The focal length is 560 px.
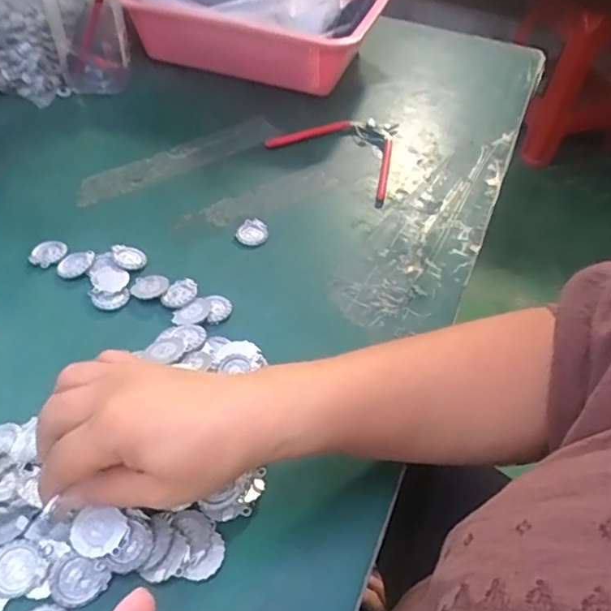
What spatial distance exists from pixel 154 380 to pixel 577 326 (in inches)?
8.92

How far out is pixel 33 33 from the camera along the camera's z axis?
0.607 meters

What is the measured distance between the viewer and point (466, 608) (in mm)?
214

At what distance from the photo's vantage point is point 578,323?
308mm

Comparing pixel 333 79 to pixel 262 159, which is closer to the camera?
pixel 262 159

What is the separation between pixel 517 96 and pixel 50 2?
1.800 feet

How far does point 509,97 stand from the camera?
696 millimetres

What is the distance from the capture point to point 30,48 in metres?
0.606

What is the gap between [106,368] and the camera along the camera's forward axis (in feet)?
0.957

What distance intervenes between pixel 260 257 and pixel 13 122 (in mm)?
340

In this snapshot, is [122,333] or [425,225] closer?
[122,333]

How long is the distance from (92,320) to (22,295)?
0.202 ft

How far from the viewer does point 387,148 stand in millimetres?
590

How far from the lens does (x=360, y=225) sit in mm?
520

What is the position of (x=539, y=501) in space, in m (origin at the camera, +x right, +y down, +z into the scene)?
(0.093, 0.078, 0.223)

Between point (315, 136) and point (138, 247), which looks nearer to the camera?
point (138, 247)

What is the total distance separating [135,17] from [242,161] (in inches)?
9.24

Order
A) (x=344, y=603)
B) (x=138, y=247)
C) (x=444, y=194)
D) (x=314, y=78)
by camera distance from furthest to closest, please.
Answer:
1. (x=314, y=78)
2. (x=444, y=194)
3. (x=138, y=247)
4. (x=344, y=603)

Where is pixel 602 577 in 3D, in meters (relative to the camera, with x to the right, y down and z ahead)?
(0.095, 0.087, 0.180)

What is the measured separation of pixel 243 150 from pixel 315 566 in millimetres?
409

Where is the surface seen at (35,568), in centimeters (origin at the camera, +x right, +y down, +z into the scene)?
(-14.4, 14.1, 29.8)

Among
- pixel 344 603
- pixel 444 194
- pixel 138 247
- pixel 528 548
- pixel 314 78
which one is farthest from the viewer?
pixel 314 78

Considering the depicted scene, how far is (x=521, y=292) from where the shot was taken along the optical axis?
5.206 feet
